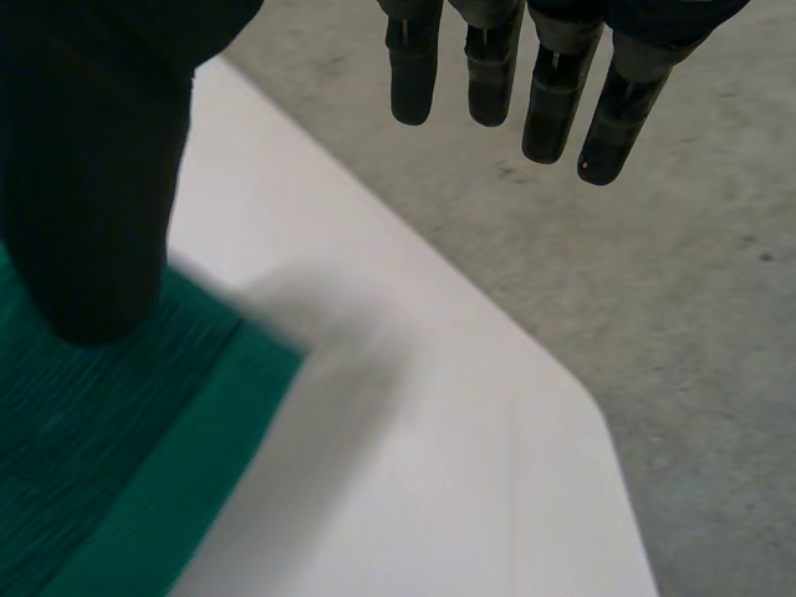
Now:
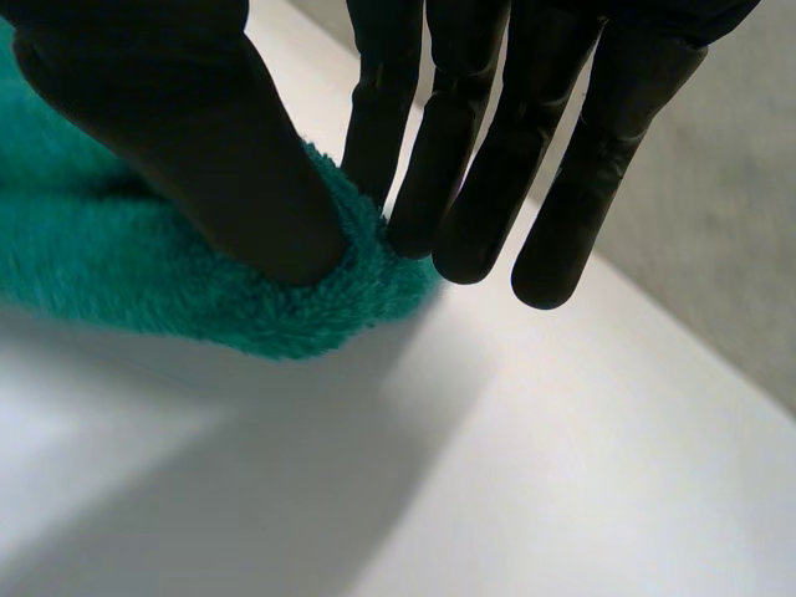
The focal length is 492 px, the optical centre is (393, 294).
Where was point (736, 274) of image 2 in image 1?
[529, 232]
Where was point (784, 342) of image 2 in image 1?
[572, 305]
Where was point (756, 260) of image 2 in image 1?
[547, 217]
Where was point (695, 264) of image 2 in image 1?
[490, 221]
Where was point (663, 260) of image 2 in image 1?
[458, 216]
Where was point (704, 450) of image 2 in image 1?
[472, 435]
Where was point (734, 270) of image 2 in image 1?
[527, 228]
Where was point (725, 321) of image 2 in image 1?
[519, 284]
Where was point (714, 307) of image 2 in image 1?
[508, 269]
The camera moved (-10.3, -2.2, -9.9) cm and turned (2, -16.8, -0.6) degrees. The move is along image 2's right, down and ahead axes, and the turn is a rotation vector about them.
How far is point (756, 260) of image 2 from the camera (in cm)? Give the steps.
Same point in image 1: (547, 217)
Lens distortion: small
Corrected for the turn = (547, 217) rotated by (-2, 16.8, 0.6) degrees = (727, 227)
Shift in y = 227 − 260 = -33 px
Pixels from centre = 227 − 294 = -67 px
Depth = (focal length × move down − pixels from centre × move ahead) / shift = (492 × (-2.2) − (-67) × (-9.9)) / (-33) = (-1082.4 − 663.3) / (-33) = -1745.7 / (-33) = 52.9 cm
